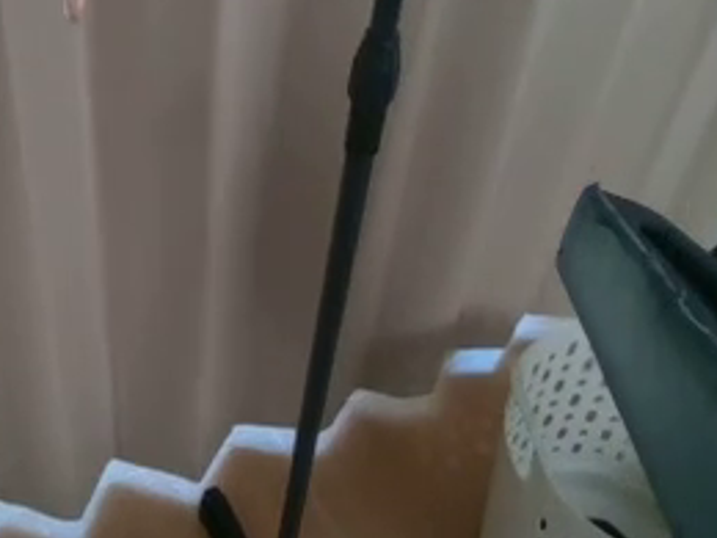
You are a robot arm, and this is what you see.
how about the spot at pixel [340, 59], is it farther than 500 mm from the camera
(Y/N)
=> Y.
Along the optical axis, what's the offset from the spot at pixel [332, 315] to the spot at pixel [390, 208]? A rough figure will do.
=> ~379 mm.
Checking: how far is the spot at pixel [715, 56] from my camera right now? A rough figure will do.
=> ~1369 mm.
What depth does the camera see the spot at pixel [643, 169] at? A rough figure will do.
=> ~1481 mm.
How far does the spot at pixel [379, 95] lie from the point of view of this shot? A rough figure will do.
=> ~666 mm.
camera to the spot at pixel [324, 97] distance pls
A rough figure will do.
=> ~1031 mm.
